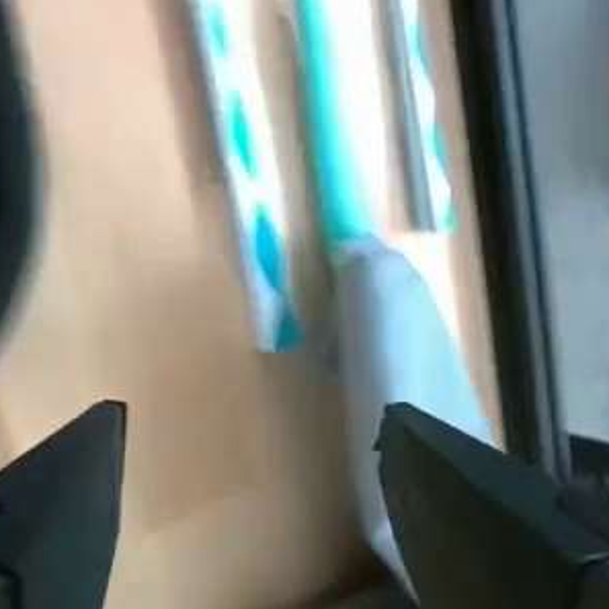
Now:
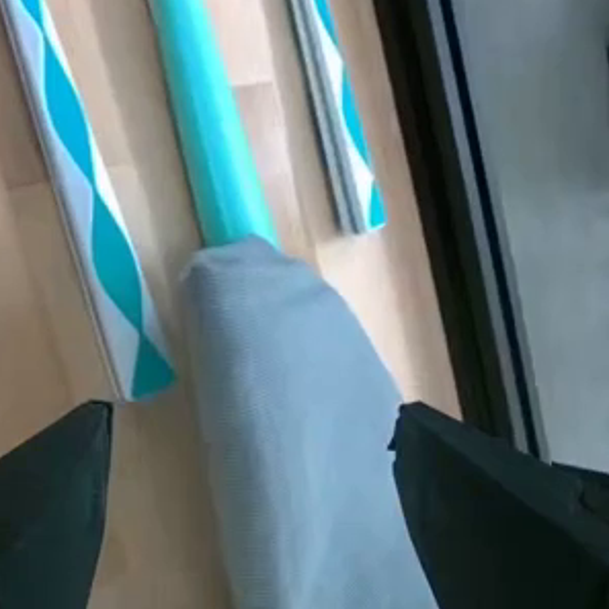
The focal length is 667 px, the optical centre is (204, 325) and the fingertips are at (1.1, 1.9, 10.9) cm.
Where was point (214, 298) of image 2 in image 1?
[348, 284]
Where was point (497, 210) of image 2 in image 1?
[539, 217]
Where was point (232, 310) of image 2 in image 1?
[359, 293]
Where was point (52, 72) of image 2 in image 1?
[235, 105]
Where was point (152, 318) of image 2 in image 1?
[291, 290]
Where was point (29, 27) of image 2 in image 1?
[220, 71]
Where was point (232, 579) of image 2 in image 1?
[354, 487]
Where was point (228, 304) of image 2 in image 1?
[357, 289]
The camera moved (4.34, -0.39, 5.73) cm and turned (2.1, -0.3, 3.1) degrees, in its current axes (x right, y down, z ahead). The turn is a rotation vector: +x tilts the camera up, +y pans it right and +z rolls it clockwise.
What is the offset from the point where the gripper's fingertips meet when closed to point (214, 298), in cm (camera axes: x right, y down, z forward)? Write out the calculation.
Same point in image 1: (348, 284)
Lens distortion: small
With the camera's turn undone = (348, 284) rotated by (-2.1, 0.3, -3.1) degrees = (350, 301)
Parallax in x = 350 - 214 = 136 px
Pixels from centre = 350 - 204 = 146 px
Depth = (focal length · move right - pixels from centre · move ahead) / parallax = (667 · 4.34 - 146 · 5.73) / 136 = (2894.78 - 836.58) / 136 = 2058.2 / 136 = 15.1 cm
Right of the camera = (x - centre x) · depth / focal length = (214 - 204) · 15.1 / 667 = 0.2 cm
Down from the camera = (y - centre y) · depth / focal length = (298 - 325) · 15.1 / 667 = -0.6 cm
From the fingertips = (right, down, depth) - fingertips = (0.2, -0.6, 15.1) - (1.1, 1.9, 10.9) = (-0.9, -2.5, 4.2) cm
Between the fingers? no
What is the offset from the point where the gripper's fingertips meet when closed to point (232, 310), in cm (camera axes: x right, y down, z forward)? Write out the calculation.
Same point in image 1: (359, 293)
Lens distortion: small
With the camera's turn undone = (359, 293) rotated by (-2.1, 0.3, -3.1) degrees = (361, 309)
Parallax in x = 361 - 232 = 129 px
Pixels from centre = 361 - 204 = 157 px
Depth = (focal length · move right - pixels from centre · move ahead) / parallax = (667 · 4.34 - 157 · 5.73) / 129 = (2894.78 - 899.61) / 129 = 1995.17 / 129 = 15.5 cm
Right of the camera = (x - centre x) · depth / focal length = (232 - 204) · 15.5 / 667 = 0.7 cm
Down from the camera = (y - centre y) · depth / focal length = (310 - 325) · 15.5 / 667 = -0.3 cm
From the fingertips = (right, down, depth) - fingertips = (0.7, -0.3, 15.5) - (1.1, 1.9, 10.9) = (-0.4, -2.2, 4.6) cm
Between the fingers? no
